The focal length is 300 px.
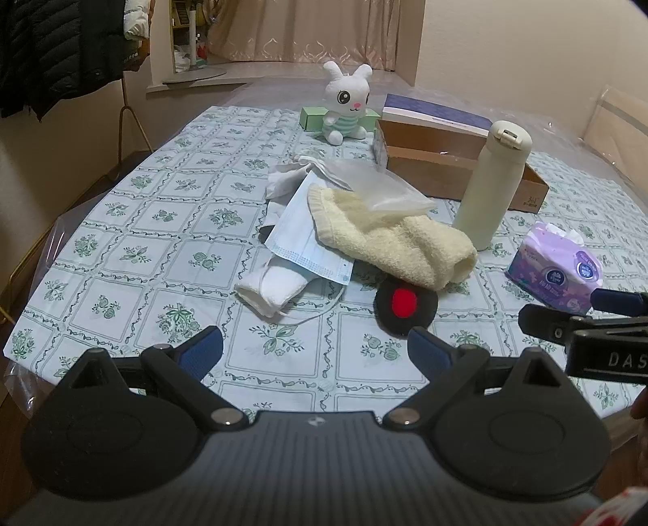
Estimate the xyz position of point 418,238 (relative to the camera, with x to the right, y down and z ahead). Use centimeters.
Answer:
(10.9, -1.9, 30.7)

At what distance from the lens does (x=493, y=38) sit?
3.358ft

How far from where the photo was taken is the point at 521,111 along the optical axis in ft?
4.108

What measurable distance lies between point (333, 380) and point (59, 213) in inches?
57.94

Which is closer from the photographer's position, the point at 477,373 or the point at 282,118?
the point at 477,373

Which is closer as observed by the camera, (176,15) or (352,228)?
(352,228)

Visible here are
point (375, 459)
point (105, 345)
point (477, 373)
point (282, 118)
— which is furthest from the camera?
point (282, 118)

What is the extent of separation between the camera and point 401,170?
0.457 m

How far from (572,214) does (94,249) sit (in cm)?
89.6

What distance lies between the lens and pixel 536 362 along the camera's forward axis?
0.074 meters

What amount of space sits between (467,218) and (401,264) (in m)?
0.153

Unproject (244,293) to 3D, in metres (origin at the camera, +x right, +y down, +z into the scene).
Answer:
(-0.071, 0.037, 0.293)

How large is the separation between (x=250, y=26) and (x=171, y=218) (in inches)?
81.28

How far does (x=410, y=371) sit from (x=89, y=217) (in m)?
0.489

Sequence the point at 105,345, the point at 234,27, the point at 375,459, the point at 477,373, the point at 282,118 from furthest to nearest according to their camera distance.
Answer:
the point at 234,27 > the point at 282,118 > the point at 105,345 > the point at 477,373 > the point at 375,459

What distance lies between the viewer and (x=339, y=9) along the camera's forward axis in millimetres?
1566

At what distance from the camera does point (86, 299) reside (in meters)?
0.279

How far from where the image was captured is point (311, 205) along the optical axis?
34.9 centimetres

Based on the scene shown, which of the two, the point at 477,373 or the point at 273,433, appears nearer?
the point at 273,433

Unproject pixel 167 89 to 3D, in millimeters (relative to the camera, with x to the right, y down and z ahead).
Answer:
(-823, -928, 1347)

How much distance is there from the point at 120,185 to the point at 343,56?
1.969 metres

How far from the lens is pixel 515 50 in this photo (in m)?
1.029

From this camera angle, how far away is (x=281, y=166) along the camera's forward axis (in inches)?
17.22
